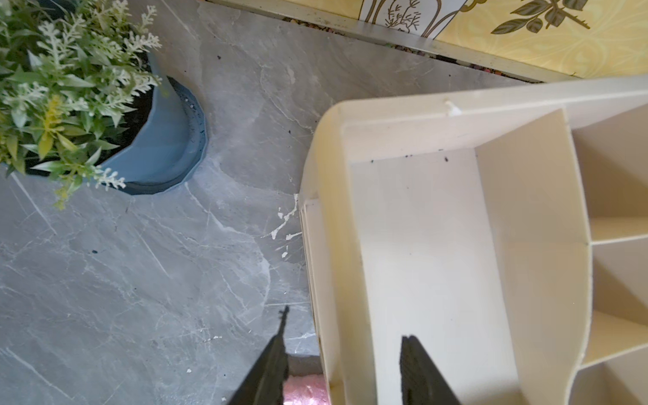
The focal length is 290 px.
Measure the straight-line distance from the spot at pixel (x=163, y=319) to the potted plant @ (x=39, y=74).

about 10.1 inches

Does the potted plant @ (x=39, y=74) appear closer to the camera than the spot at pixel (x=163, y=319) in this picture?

yep

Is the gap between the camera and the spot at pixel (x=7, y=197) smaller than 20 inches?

yep

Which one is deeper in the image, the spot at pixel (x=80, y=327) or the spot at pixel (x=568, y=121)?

the spot at pixel (x=80, y=327)

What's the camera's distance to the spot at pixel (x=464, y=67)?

about 15.9 inches

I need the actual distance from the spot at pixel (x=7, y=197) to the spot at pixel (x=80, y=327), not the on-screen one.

about 6.1 inches

